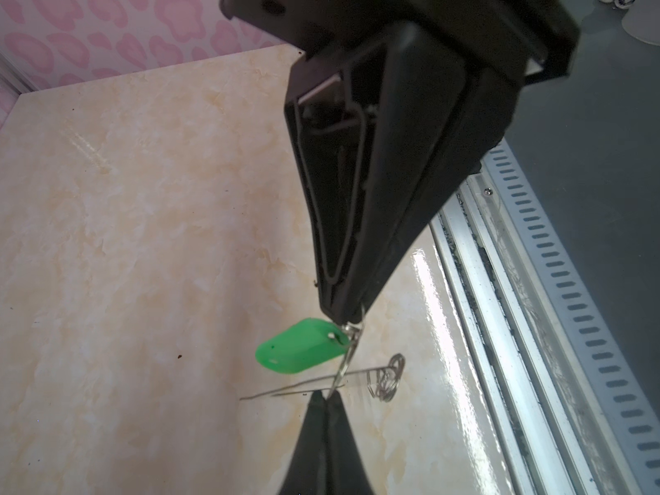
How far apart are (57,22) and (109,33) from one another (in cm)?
8.3

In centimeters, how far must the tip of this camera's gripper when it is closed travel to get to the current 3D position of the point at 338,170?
8.2

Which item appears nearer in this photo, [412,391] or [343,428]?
[343,428]

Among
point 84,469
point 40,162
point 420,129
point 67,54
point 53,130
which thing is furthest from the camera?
point 67,54

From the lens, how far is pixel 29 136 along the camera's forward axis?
485mm

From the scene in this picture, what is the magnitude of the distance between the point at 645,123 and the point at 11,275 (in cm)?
85.8

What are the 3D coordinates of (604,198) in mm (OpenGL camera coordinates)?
(320, 53, -332)

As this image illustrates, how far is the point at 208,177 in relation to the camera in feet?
1.32

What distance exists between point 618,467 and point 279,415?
0.935 feet

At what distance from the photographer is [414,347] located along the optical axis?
28.3 centimetres

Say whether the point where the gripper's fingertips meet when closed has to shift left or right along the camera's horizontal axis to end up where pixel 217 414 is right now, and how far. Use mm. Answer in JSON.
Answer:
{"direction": "left", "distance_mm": 108}

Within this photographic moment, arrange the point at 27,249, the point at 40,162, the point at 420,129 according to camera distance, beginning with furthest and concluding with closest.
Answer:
the point at 40,162
the point at 27,249
the point at 420,129

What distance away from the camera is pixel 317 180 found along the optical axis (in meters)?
0.11

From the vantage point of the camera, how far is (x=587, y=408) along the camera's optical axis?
0.25 m

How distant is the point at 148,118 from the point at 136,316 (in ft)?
1.10

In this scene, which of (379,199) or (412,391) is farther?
(412,391)

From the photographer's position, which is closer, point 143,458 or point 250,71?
point 143,458

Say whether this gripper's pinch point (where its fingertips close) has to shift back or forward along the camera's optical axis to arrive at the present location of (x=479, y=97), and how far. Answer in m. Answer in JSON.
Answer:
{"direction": "back", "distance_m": 0.024}

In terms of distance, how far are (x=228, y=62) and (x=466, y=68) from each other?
0.58 meters

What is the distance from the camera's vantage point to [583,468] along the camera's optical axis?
0.763 ft

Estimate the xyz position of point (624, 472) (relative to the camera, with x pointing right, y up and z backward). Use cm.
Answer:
(23.7, -16.9, -22.9)

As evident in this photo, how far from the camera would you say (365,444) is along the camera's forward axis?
0.25 m

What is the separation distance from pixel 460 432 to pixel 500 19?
0.935 ft

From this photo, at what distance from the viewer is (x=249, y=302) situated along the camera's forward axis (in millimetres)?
316

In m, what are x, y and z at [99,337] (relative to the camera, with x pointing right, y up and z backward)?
(-0.267, -0.097, -0.313)

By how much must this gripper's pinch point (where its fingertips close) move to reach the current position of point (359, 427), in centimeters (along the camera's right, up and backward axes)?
(3.0, -10.5, -16.3)

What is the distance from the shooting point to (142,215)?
15.08 inches
